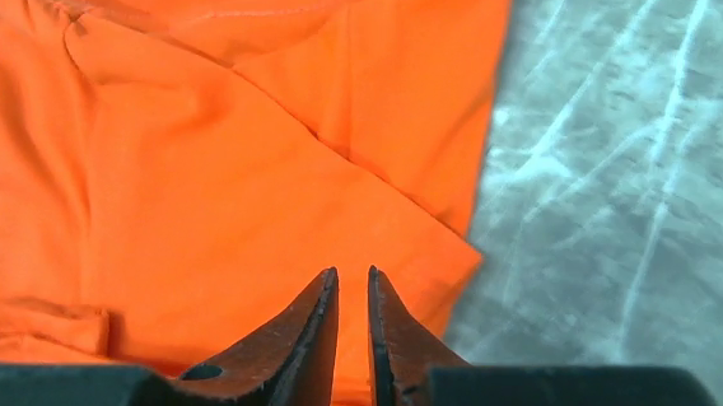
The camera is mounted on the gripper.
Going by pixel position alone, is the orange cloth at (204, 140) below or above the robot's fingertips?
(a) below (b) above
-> b
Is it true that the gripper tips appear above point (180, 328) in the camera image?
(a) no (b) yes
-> b
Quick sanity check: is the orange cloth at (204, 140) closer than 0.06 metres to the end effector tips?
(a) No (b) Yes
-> a
